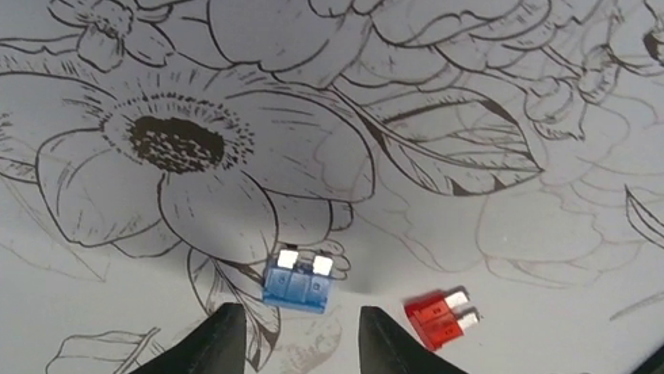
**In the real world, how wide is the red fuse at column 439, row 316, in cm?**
approx. 1.8cm

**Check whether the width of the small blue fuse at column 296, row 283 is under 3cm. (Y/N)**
Y

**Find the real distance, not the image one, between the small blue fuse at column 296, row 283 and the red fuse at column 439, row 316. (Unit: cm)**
approx. 4.6cm

